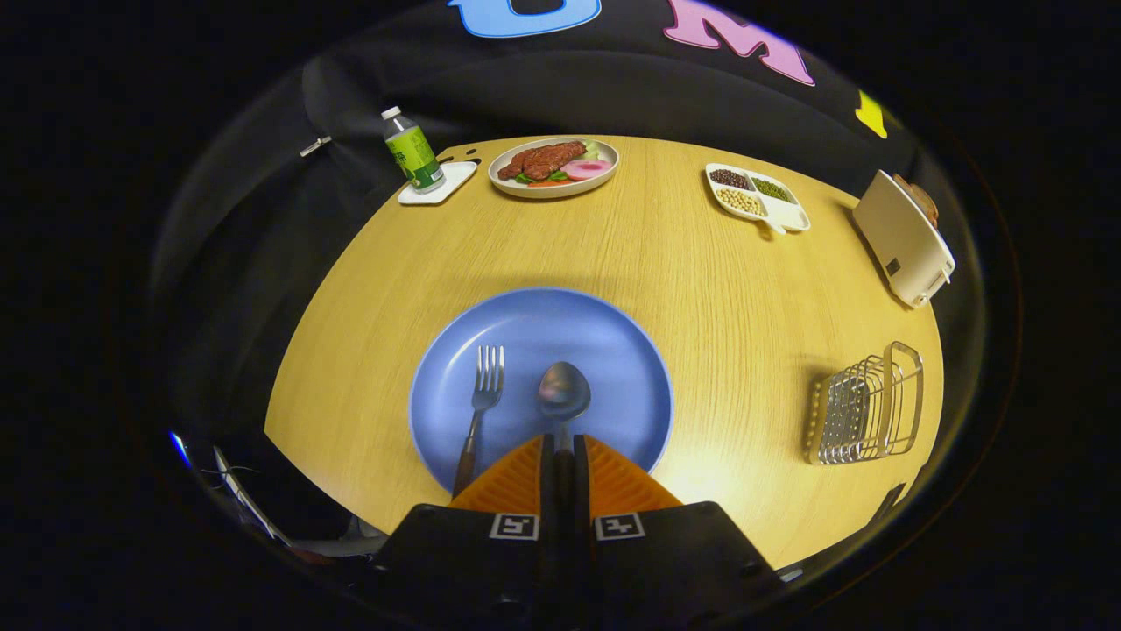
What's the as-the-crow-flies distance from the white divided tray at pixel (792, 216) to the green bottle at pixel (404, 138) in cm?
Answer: The distance is about 60.9 centimeters.
